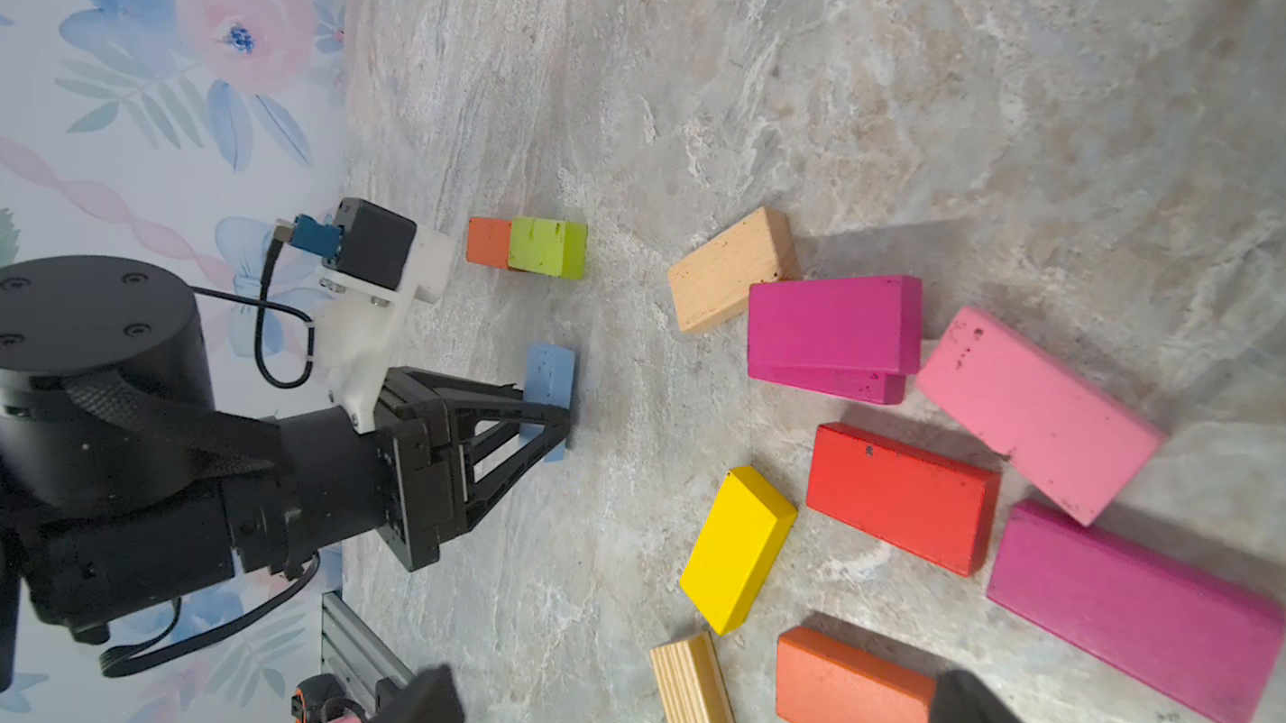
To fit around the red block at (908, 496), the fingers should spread 3.1 cm.
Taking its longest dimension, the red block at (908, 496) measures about 6.2 cm.
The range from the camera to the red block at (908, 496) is 20.0 cm.
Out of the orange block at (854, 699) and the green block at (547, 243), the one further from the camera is the green block.
